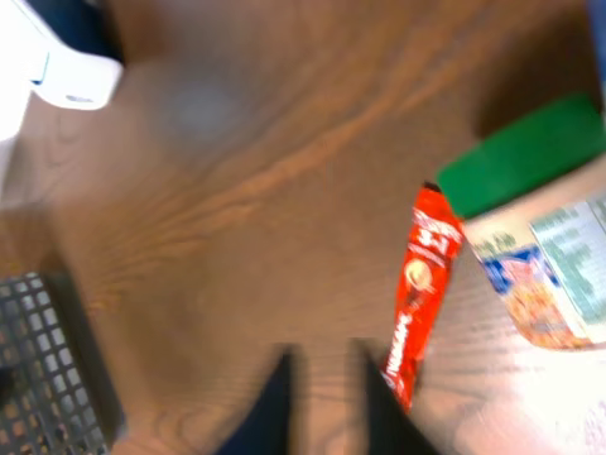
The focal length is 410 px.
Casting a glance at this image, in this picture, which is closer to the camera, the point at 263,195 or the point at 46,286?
the point at 263,195

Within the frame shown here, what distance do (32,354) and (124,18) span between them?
544mm

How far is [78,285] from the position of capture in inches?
28.54

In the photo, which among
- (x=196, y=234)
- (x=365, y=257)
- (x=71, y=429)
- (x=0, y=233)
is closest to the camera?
(x=365, y=257)

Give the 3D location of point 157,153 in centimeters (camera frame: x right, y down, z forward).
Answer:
(-15.1, -7.7, 42.9)

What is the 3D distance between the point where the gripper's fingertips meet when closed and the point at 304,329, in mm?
254

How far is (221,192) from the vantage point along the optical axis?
37.2cm

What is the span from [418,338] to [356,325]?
5.8cm

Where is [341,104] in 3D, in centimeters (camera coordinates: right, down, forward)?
(2.5, -7.9, 26.1)

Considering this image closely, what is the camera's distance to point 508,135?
14.1cm

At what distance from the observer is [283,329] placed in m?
0.36

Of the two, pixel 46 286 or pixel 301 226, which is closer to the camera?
pixel 301 226

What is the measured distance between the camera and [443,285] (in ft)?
0.78

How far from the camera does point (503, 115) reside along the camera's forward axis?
198 millimetres

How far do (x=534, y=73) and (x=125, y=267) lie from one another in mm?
529

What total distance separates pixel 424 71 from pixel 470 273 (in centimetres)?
11.6

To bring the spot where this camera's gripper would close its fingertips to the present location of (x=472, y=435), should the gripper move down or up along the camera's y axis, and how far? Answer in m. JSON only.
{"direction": "down", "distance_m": 0.098}

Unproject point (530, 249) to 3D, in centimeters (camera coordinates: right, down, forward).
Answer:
(8.1, 0.8, 14.1)

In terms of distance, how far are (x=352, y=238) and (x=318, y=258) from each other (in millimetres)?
39

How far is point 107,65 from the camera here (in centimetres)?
41.2

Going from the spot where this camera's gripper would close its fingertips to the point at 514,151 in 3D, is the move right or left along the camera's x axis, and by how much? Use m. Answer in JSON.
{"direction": "right", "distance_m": 0.071}

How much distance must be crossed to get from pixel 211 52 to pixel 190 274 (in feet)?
0.76

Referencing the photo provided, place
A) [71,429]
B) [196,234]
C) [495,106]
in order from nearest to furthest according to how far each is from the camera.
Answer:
[495,106] → [196,234] → [71,429]

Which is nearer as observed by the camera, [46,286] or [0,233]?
[46,286]

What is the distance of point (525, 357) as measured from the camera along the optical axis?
0.727 feet

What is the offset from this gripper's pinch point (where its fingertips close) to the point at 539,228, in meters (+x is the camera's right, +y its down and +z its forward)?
(0.078, -0.034, 0.043)

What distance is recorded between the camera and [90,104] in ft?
1.51
